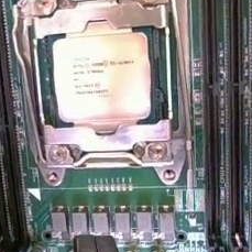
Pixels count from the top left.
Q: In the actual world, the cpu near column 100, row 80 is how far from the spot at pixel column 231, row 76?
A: Somewhere around 5.6 centimetres.
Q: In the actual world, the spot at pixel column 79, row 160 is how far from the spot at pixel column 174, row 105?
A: Somewhere around 5.1 centimetres.
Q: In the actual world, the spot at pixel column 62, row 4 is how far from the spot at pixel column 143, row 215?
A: Somewhere around 10.4 centimetres.
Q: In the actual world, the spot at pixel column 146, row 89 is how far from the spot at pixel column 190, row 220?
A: Somewhere around 6.8 centimetres.
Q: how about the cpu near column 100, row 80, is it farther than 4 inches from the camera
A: Yes.
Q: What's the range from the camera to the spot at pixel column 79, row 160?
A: 20.7 centimetres or so.
